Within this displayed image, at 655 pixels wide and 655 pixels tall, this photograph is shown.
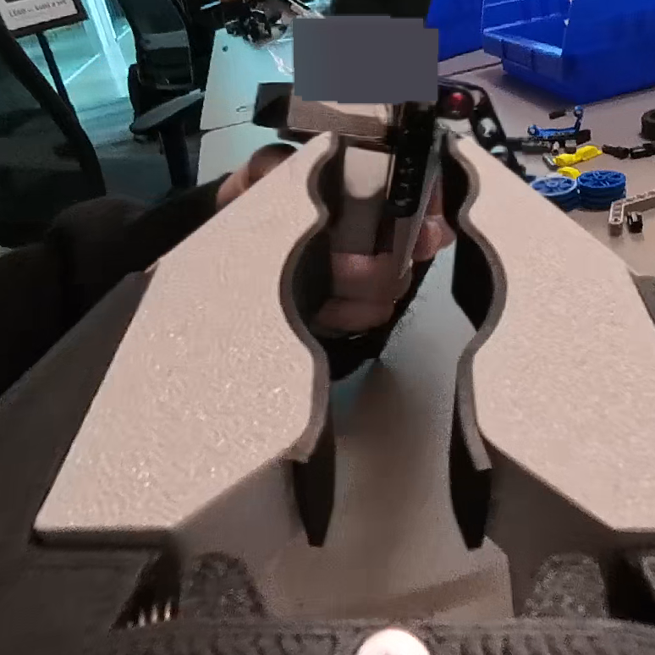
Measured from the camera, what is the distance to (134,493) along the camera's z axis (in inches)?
2.84

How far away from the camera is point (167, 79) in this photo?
129.18 inches

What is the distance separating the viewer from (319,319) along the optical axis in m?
0.273

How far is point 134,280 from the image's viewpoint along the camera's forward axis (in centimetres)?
9.6

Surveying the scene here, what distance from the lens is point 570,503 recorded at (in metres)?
0.067

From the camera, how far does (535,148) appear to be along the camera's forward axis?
0.501 meters

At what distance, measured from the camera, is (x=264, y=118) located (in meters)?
0.247

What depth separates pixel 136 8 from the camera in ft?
10.251
